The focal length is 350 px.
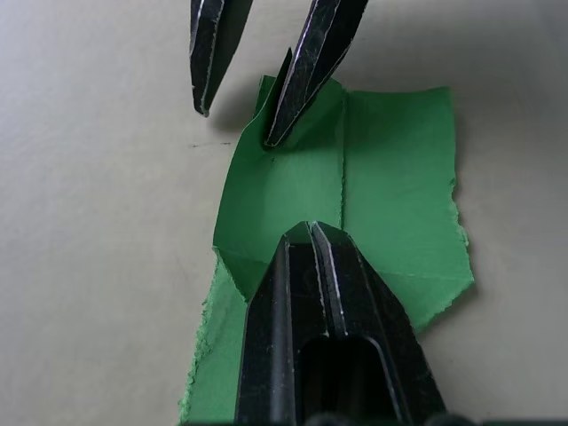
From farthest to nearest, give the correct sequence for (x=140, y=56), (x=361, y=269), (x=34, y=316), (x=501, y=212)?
1. (x=140, y=56)
2. (x=501, y=212)
3. (x=34, y=316)
4. (x=361, y=269)

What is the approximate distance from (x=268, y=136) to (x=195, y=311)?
6.2 cm

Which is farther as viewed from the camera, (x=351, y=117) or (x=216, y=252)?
(x=351, y=117)

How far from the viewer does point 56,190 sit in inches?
4.38

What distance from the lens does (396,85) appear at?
142 mm

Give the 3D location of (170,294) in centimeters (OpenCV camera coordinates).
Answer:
(-3.1, 2.2, 9.5)

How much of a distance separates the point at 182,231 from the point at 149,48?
91 millimetres

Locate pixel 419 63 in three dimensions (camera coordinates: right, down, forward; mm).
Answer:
(58, -64, 149)

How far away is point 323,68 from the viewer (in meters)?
0.105

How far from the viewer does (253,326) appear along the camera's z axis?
0.062 meters

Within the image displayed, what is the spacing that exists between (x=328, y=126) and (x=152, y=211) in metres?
0.065

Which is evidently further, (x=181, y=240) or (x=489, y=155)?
(x=489, y=155)

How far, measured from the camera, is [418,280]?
95 mm

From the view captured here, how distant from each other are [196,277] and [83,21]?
0.135m

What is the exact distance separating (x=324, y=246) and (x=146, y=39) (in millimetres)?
130

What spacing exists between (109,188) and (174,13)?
0.097 m

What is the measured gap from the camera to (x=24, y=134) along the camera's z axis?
12.1 cm

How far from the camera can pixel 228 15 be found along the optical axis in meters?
0.109

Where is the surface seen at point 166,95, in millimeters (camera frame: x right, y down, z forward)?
(-46, -45, 135)

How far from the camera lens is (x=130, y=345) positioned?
0.088m

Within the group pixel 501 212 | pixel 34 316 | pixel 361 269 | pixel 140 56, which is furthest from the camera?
pixel 140 56

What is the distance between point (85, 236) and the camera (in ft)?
0.340
